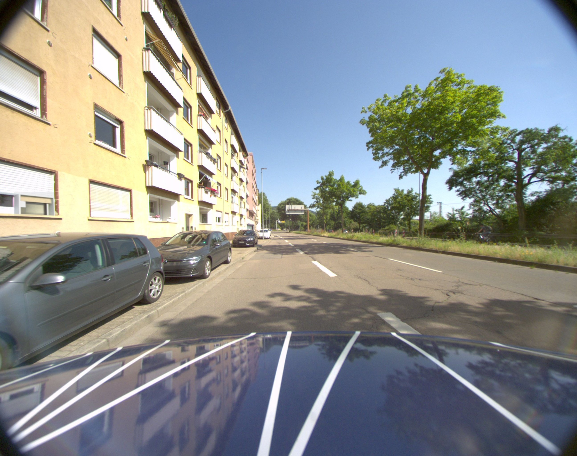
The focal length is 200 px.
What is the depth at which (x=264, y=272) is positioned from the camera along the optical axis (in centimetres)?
800

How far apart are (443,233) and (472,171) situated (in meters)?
8.59

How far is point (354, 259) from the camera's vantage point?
1001cm

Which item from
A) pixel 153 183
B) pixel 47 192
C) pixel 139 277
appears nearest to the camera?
pixel 139 277

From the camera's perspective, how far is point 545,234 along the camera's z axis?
19.3 meters

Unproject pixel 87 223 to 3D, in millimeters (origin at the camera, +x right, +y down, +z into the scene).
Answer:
(-7018, -239, 7026)

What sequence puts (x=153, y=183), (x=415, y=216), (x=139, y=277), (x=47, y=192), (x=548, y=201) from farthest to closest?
(x=415, y=216) > (x=548, y=201) > (x=153, y=183) > (x=47, y=192) > (x=139, y=277)

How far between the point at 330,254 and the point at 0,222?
12003 millimetres

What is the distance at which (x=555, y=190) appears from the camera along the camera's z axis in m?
17.2

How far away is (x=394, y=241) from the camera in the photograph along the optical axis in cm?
1458

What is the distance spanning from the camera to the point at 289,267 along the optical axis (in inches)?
341

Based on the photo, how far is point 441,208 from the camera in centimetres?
6755

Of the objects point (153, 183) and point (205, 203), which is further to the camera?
point (205, 203)

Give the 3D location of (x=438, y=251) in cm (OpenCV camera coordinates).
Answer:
(770, 111, 1051)

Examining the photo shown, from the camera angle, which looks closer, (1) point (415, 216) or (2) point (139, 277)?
(2) point (139, 277)

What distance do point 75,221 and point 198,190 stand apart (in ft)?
30.2

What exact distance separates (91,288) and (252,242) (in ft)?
44.9

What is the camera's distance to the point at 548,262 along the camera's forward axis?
21.6 feet

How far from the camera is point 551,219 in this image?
60.5 ft

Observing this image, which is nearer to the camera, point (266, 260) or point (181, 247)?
point (181, 247)

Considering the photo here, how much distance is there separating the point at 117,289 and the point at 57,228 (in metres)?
5.42

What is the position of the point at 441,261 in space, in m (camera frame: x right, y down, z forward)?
(6.46, 1.32, 8.62)

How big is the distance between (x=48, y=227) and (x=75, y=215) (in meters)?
0.85
